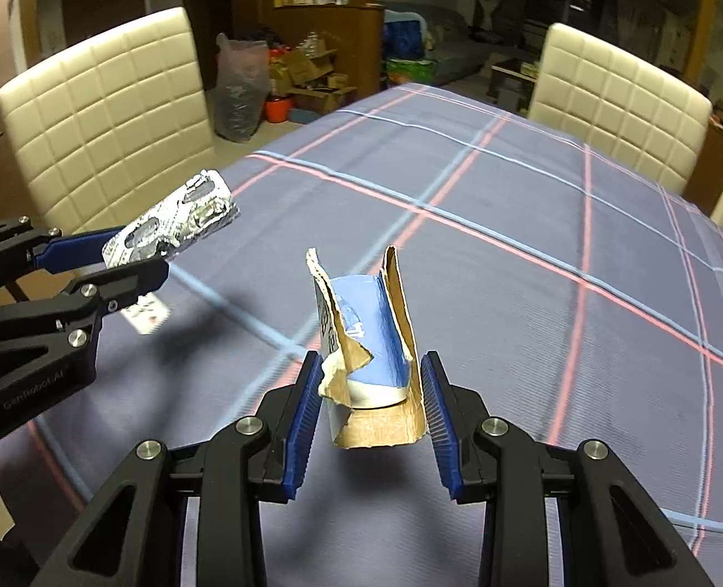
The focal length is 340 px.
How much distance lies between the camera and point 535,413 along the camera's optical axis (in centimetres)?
17.1

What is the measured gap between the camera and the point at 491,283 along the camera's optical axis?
0.235 metres

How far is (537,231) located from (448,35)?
503.0 centimetres

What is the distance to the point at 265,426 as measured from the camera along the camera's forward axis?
7.6 centimetres

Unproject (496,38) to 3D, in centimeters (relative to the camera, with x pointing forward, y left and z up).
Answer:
(407.2, -216.7, 412.8)

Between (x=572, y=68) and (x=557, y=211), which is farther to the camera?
(x=572, y=68)

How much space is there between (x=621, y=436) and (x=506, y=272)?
150 millimetres

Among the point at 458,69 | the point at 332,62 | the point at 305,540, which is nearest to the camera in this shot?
the point at 305,540

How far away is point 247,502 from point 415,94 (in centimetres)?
60.5

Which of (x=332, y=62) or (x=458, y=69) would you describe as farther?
(x=458, y=69)

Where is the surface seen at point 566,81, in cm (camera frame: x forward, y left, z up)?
(49.1, -40.8, 42.1)

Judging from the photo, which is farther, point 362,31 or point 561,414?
point 362,31

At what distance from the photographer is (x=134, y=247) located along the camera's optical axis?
14.0 centimetres

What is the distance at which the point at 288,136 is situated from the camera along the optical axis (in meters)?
0.381

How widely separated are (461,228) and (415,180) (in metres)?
0.078

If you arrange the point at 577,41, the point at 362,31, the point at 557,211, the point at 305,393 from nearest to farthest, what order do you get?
the point at 305,393
the point at 557,211
the point at 577,41
the point at 362,31

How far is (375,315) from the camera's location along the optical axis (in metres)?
0.126

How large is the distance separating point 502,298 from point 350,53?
2321mm

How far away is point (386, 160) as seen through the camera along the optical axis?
1.124 feet

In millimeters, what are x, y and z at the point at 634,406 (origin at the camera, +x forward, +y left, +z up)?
(167, -184, -79)

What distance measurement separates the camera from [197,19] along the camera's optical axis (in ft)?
7.340

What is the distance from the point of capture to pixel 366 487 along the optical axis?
147 mm

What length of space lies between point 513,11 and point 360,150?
606.8 centimetres
